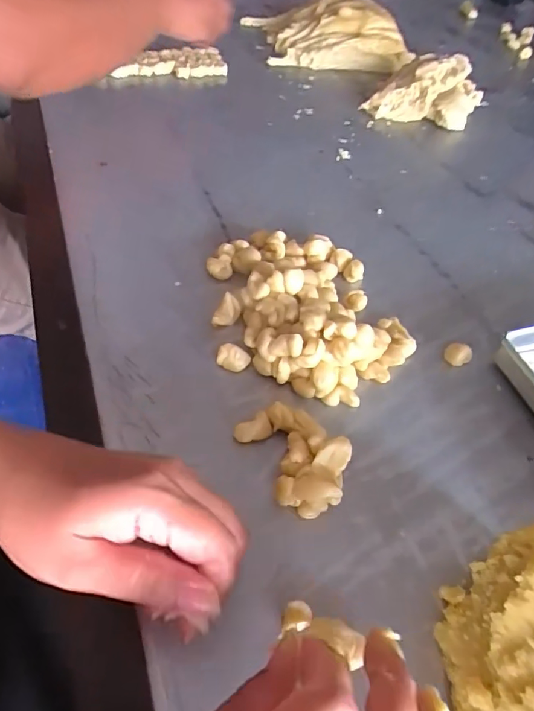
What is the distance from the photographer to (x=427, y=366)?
39.9 centimetres

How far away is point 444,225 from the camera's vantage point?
0.521 meters

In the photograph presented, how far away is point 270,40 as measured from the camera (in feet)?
2.762

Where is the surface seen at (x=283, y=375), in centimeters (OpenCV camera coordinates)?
(1.2, 1.5, 36.3)

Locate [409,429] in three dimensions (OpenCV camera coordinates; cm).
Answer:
(10.6, 5.5, 35.9)

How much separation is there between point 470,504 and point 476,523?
1.3 cm

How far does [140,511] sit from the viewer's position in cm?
21.8

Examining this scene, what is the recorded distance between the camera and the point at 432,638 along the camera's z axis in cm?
26.9

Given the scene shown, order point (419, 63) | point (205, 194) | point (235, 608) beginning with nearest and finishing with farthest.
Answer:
1. point (235, 608)
2. point (205, 194)
3. point (419, 63)

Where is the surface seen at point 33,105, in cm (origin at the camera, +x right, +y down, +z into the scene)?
(-27.6, -29.6, 56.9)

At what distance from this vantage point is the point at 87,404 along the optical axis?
0.361 meters

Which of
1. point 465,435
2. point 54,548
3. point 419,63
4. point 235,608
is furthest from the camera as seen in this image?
point 419,63

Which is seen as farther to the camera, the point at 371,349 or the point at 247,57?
the point at 247,57

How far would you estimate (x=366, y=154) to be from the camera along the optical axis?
0.617 meters

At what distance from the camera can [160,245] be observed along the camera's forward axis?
0.483m

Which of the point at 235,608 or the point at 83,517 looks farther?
the point at 235,608

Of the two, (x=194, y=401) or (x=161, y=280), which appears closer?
(x=194, y=401)

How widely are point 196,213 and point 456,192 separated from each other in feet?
1.010

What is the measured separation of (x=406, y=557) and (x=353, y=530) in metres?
0.035

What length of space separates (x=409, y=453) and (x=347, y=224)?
0.898ft

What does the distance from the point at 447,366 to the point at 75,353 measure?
301mm

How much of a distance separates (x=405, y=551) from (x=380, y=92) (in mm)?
643

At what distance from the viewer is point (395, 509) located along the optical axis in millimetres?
320
